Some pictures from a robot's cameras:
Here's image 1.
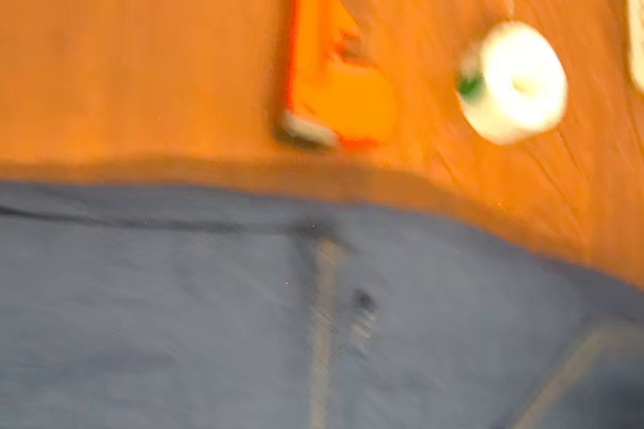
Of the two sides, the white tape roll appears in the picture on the right.
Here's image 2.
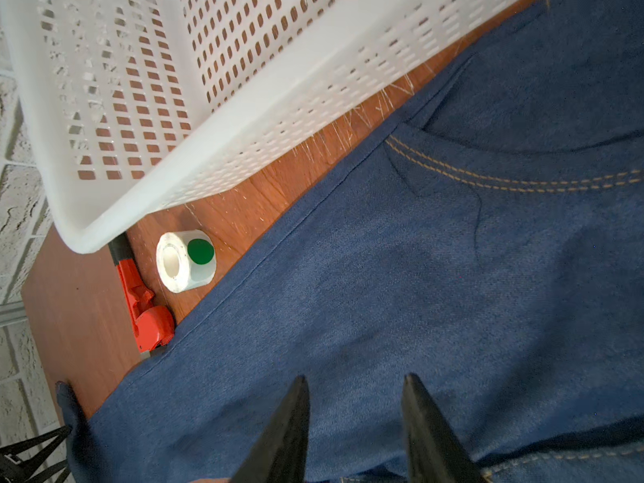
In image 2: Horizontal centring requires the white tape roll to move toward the right.
